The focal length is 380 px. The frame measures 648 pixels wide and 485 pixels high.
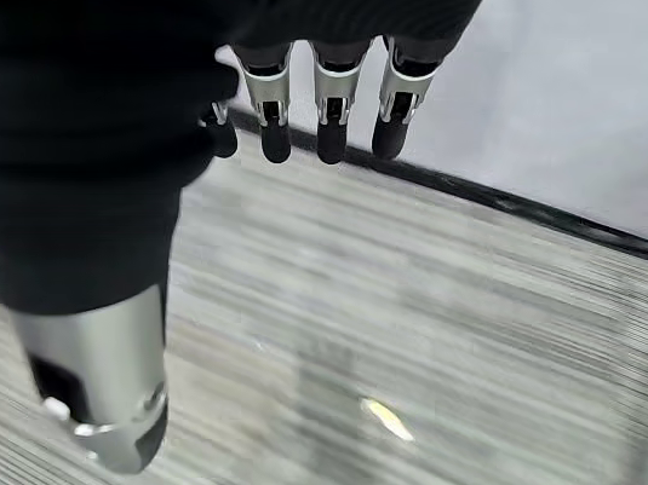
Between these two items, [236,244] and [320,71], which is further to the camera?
[236,244]

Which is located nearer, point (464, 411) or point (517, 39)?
point (517, 39)

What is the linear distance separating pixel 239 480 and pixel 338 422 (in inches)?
6.76

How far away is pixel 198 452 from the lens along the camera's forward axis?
579 mm

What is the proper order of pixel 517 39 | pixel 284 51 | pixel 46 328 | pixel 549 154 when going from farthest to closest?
pixel 549 154, pixel 517 39, pixel 284 51, pixel 46 328

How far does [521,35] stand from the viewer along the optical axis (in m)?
0.472

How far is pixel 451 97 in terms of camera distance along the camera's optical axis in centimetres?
57.9

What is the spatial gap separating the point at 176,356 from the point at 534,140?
2.173ft

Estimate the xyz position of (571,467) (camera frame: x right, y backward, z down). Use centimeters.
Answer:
(37.6, -60.7, 34.4)

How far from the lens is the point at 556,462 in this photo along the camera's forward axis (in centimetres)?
60.8

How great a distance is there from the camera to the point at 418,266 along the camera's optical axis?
70.7 cm

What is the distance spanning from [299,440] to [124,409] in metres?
0.595

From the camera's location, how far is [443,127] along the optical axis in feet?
2.078

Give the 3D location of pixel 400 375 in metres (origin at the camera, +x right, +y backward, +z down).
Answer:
(0.125, -0.639, 0.219)

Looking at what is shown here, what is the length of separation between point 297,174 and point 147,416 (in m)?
0.712

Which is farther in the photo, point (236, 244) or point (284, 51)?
point (236, 244)

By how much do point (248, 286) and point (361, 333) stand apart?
21.4 cm

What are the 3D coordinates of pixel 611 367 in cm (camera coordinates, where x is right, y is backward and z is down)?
(47.2, -66.1, 20.6)

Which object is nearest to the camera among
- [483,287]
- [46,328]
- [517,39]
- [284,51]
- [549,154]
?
[46,328]

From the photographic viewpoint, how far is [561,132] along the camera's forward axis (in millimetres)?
572

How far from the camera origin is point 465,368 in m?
0.649

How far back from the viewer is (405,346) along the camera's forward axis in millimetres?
656

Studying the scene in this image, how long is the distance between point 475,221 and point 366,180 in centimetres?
22.0
